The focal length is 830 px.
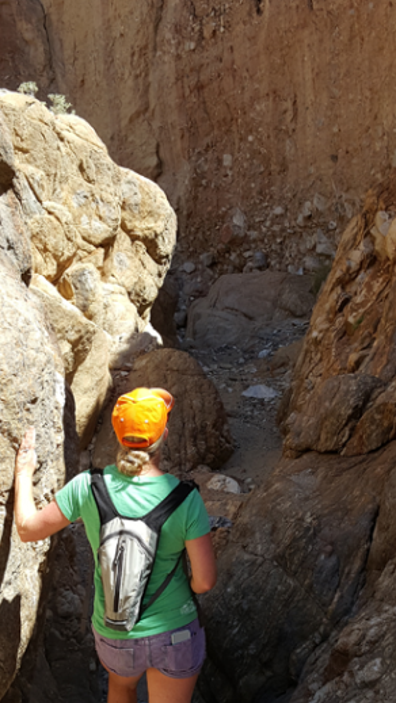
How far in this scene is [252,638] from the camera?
4824mm

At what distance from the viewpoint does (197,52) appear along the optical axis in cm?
1479

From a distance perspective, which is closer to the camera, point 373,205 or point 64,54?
point 373,205

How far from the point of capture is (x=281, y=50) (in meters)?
13.7

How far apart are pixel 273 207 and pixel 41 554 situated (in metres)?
10.9

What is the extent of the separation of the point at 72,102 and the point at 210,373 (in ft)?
26.8

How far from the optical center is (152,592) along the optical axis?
106 inches

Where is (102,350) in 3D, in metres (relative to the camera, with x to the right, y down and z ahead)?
(-0.75, 0.00, 6.67)

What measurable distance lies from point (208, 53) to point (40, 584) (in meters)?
12.8

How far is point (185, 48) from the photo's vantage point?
14907 mm

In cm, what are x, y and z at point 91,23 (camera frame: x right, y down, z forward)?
(-193, -595, 1620)

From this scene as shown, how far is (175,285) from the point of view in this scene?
12051 millimetres

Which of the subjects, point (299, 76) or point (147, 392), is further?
point (299, 76)

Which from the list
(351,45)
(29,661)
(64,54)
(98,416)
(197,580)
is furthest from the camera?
(64,54)

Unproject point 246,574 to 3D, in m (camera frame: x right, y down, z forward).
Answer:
(0.31, 1.44, 5.21)

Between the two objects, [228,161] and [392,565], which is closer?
[392,565]

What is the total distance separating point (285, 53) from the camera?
1363 centimetres

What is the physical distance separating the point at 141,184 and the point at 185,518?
622cm

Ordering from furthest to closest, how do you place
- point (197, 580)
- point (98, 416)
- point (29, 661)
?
point (98, 416) → point (29, 661) → point (197, 580)

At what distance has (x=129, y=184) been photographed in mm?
8303

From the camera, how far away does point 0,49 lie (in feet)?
55.0

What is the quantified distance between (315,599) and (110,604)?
2408mm

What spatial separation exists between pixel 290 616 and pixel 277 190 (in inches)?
387
